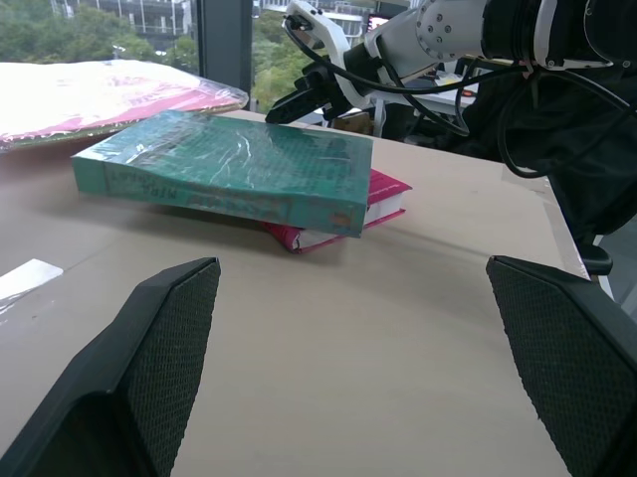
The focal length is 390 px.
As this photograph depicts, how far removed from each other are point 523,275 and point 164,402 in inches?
3.02

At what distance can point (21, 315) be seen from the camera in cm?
23.8

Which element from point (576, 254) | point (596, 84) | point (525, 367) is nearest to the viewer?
point (525, 367)

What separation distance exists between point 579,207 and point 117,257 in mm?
851

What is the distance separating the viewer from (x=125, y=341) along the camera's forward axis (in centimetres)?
6.2

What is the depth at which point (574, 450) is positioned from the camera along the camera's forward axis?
0.220 ft

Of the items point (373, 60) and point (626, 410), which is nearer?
point (626, 410)

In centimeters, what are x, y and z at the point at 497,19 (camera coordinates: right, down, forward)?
(13.1, -16.2, 28.2)

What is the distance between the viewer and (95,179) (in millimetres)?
331

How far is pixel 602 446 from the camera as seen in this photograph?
6.2 cm

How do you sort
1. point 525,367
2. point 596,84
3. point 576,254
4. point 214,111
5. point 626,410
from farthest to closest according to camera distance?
point 214,111 → point 576,254 → point 596,84 → point 525,367 → point 626,410

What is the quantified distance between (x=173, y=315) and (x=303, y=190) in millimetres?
250

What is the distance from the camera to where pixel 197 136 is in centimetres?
39.8

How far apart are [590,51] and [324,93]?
22.7 centimetres

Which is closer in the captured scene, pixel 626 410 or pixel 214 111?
pixel 626 410

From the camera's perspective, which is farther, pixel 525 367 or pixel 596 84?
pixel 596 84

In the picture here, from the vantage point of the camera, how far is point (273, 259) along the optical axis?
0.32 meters

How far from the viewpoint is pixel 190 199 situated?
0.32m

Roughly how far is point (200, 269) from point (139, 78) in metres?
0.59

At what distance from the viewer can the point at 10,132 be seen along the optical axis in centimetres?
37.4

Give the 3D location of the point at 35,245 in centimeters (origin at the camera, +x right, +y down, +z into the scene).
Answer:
(-22.0, 0.5, 29.8)

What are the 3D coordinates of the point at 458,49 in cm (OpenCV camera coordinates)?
(11.5, -15.7, 31.7)
